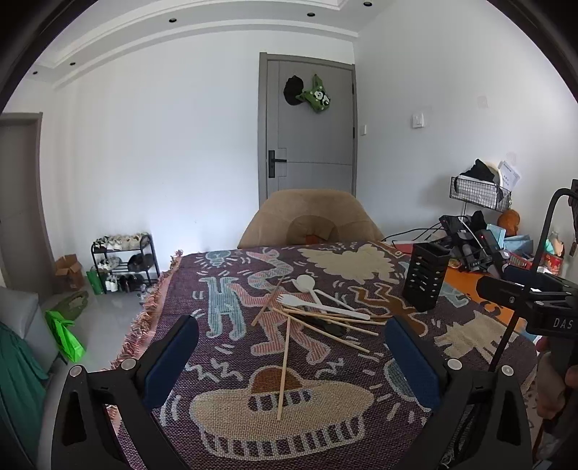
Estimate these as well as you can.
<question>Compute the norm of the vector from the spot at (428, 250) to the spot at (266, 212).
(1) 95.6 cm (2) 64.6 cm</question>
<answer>2</answer>
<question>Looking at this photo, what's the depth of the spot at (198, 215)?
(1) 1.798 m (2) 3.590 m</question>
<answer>1</answer>
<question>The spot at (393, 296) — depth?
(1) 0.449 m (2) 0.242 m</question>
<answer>1</answer>
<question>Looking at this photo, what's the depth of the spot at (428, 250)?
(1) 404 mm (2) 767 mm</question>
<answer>1</answer>
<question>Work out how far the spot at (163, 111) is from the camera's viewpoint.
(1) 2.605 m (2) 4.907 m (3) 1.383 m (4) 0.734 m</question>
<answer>3</answer>
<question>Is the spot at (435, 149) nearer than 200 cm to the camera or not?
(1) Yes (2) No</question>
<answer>1</answer>
